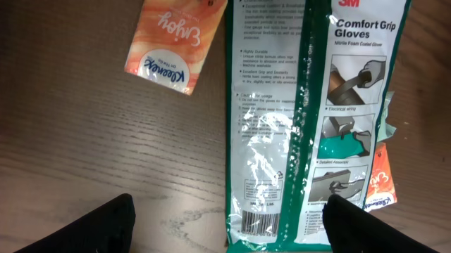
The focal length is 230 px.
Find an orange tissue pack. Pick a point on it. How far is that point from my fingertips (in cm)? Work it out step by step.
Where the fingertips would meet: at (224, 207), depth: about 9.5 cm
Orange tissue pack: at (179, 23), depth: about 15.6 cm
Ahead = object depth - fingertip depth = 15.6 - 9.5 = 6.1 cm
Right of the fingertips: about -3.2 cm
Down from the fingertips: about -10.5 cm
Distance = sqrt(ahead^2 + right^2 + down^2) = sqrt(6.1^2 + (-3.2)^2 + (-10.5)^2) = 12.6 cm
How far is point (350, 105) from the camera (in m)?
0.182
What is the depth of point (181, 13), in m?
0.155
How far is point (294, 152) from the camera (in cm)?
19.4
